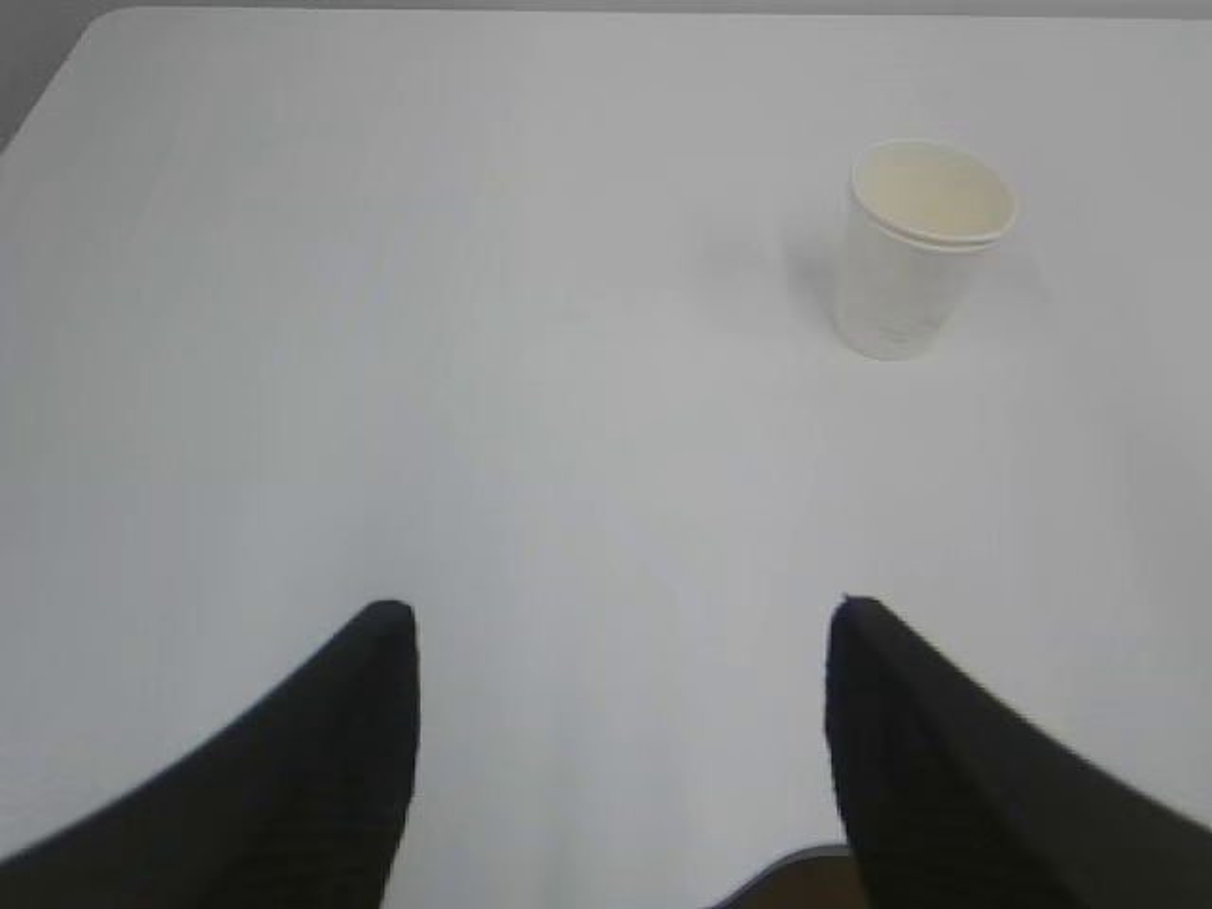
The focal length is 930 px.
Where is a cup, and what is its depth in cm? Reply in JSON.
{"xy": [932, 207], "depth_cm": 46.4}
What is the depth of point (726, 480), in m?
0.431
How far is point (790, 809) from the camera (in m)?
0.340
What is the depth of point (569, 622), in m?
0.385
